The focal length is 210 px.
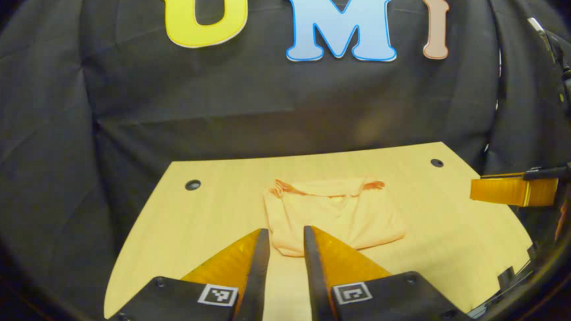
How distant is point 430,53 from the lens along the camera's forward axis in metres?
0.56

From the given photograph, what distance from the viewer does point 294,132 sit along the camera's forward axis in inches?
30.47

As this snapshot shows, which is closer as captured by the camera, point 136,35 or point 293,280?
point 293,280

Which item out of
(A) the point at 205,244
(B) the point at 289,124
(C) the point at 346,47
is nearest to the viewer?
(A) the point at 205,244

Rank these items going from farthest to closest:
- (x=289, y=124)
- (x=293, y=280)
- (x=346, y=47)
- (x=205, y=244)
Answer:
(x=289, y=124) > (x=346, y=47) > (x=205, y=244) > (x=293, y=280)

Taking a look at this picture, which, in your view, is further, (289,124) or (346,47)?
(289,124)

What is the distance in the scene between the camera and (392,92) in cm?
68.9

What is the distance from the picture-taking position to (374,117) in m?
0.75

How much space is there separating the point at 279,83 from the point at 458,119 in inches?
34.49

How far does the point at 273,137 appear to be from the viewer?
781 millimetres

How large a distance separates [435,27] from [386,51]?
26.9 centimetres

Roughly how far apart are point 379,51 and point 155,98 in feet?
2.84

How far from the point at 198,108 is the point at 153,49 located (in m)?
0.34

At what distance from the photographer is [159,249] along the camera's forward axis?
432mm

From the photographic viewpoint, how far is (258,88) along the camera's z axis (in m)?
0.68

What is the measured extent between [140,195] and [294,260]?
35.74 inches

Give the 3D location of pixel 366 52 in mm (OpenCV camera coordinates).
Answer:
(279, -408, 586)

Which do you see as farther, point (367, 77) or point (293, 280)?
point (367, 77)

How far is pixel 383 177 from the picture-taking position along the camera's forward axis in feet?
2.18

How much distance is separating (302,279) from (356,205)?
28.1 centimetres

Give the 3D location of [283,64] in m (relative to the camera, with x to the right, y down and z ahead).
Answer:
(-0.006, -0.363, 0.635)

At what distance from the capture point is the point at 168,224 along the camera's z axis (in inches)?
20.26

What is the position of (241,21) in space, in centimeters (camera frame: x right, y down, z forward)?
(-14.5, -50.7, 53.2)
